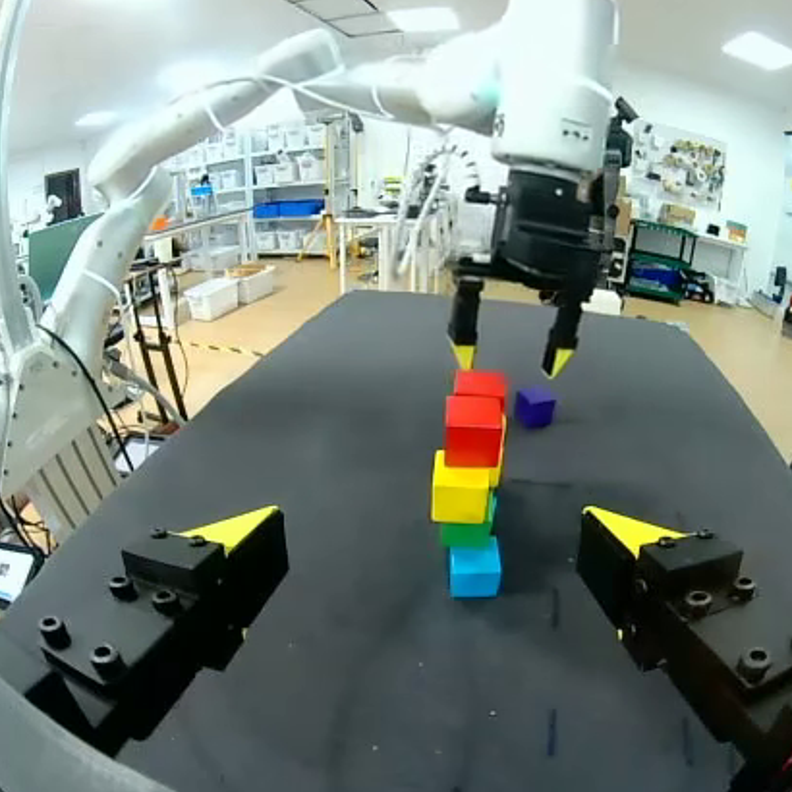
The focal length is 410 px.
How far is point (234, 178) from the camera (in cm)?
413.7
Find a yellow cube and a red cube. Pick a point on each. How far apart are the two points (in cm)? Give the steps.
Yellow cube: pixel (458, 489), depth ≈ 21.1 cm
Red cube: pixel (470, 418), depth ≈ 21.6 cm
Gap across the image ≈ 3.9 cm
Depth gap = 21.6 - 21.1 = 0.5 cm
Distance = √(gap across the image² + depth gap²) = √(3.9² + 0.5²) = 3.9 cm
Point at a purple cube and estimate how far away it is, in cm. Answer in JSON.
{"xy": [536, 402], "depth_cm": 40.1}
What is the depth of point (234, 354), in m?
2.319
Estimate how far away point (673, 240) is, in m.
3.997
